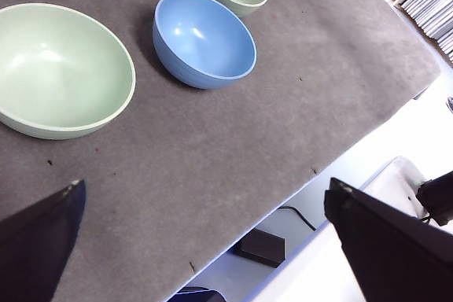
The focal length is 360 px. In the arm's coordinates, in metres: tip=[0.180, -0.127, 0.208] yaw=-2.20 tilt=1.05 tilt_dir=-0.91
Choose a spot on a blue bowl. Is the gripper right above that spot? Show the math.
Blue bowl: pixel (204, 44)
Going straight down, the gripper lands at: (96, 294)
Offset right in the image: about 0.092 m
Offset up in the image: about 0.323 m
Image right, in the arm's axes = (cos(yaw), sin(yaw)) = (cos(-2.20), sin(-2.20)) = (-0.589, -0.808)
Image up, in the arm's axes = (-sin(yaw), cos(yaw)) = (0.808, -0.589)
Move = offset right * image right + offset up * image up = 0.092 * (-0.589, -0.808) + 0.323 * (0.808, -0.589) = (0.207, -0.265) m
Target = tip + move = (0.180, -0.127) + (0.207, -0.265) = (0.387, -0.392) m
Distance to move = sqrt(0.207^2 + (-0.265)^2) = 0.336 m
Lined up (within 0.02 m)? 0.336 >= 0.02, so no
